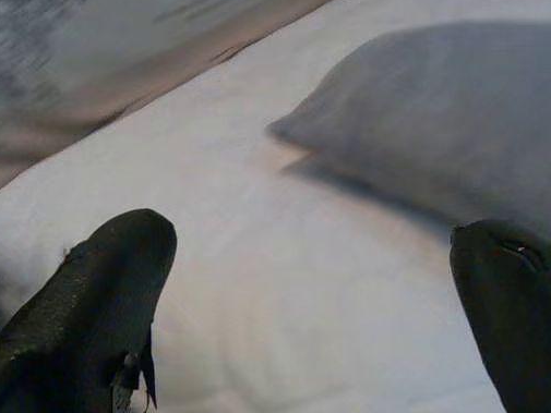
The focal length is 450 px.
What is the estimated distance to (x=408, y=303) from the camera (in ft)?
1.090

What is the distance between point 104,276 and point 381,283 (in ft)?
1.005

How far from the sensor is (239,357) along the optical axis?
345mm

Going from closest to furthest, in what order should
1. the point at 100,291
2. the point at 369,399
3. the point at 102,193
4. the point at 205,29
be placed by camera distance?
the point at 100,291, the point at 369,399, the point at 102,193, the point at 205,29

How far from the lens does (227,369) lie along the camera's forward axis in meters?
0.345

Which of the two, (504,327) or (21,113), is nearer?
(504,327)

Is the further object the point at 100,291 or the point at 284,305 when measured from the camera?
the point at 284,305

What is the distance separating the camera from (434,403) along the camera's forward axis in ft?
0.909

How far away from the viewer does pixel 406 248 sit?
0.375 m

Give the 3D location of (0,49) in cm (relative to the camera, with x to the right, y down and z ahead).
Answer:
(-40.7, -23.3, 65.5)

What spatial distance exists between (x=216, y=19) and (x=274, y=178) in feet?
1.875

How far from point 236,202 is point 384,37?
0.223m

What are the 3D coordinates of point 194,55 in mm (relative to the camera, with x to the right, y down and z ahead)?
(-164, -309, 906)

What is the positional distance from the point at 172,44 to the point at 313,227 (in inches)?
24.09

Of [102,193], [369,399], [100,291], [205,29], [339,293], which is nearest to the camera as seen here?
[100,291]

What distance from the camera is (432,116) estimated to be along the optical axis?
0.328 m

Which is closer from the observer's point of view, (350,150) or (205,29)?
(350,150)

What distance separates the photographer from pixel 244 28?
0.984m

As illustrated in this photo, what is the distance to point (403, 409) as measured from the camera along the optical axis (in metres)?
0.282

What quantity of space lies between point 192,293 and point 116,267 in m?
0.335

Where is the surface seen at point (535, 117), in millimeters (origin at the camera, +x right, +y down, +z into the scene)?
(162, -56, 275)

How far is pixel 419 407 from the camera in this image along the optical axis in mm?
279

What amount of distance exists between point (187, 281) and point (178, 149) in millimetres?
266
